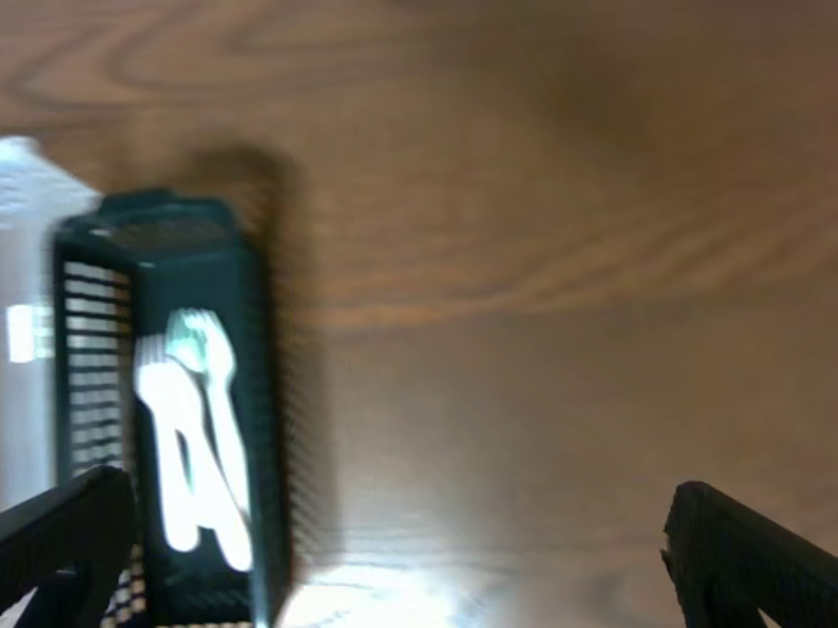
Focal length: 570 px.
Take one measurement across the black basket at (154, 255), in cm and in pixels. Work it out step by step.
True span ≈ 13.3 cm
Edge pixels: (56, 419), (273, 403)
Span in the image = √((273 - 56)² + (419 - 403)²) = 218 px
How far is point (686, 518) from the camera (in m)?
0.089
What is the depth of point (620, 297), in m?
0.392
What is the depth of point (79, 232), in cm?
36.2
